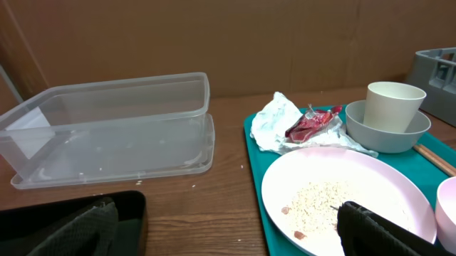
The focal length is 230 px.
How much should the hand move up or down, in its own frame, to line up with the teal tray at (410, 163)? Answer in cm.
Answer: 12.3 cm down
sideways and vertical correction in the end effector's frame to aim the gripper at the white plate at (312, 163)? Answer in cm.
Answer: 12.2 cm right, 12.2 cm down
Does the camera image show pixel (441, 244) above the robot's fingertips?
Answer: no
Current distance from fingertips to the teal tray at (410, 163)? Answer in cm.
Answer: 36.2 cm
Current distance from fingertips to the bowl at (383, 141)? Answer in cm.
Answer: 34.2 cm
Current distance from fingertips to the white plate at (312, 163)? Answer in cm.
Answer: 27.2 cm
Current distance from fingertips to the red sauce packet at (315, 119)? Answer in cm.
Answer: 35.8 cm
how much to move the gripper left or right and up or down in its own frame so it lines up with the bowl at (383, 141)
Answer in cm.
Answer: 23.3 cm right, 9.7 cm down
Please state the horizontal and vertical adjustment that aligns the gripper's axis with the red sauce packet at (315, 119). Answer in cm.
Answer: 15.6 cm right, 9.5 cm down
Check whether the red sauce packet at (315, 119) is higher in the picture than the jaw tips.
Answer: yes
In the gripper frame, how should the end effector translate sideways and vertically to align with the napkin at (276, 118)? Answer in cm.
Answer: 8.8 cm right, 10.1 cm down
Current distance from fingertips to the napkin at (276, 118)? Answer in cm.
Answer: 35.4 cm
